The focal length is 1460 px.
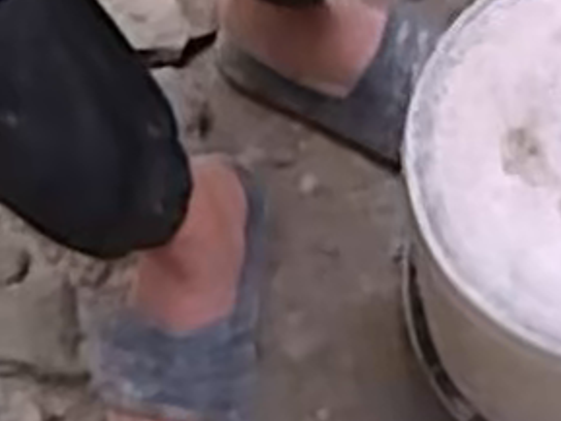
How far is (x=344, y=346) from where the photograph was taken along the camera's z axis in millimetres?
1137

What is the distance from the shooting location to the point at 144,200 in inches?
38.10

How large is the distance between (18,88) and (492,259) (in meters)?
0.277

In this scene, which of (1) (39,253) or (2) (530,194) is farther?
(1) (39,253)

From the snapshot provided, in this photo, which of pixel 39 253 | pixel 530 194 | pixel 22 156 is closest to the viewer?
pixel 530 194

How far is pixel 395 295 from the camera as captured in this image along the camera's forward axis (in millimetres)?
1153

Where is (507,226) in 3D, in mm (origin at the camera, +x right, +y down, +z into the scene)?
(127, 9, 813)

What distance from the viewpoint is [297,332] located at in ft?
3.759

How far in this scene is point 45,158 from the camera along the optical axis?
0.913 metres

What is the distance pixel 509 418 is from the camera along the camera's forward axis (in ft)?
3.273

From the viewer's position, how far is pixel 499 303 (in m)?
0.801

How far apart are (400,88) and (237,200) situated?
0.160m

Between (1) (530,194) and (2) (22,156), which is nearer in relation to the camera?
(1) (530,194)

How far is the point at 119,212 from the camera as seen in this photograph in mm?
961

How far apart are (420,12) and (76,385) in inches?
16.77

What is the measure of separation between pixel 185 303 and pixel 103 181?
0.624ft

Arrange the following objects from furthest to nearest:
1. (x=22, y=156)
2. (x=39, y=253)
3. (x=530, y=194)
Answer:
1. (x=39, y=253)
2. (x=22, y=156)
3. (x=530, y=194)

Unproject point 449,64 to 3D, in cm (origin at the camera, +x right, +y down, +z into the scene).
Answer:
(9.9, -8.5, 84.9)

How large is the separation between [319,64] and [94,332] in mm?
277

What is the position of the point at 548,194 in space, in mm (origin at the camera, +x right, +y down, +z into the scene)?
(152, -9, 820)

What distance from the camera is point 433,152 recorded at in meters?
0.834

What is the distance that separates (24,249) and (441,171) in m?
0.496
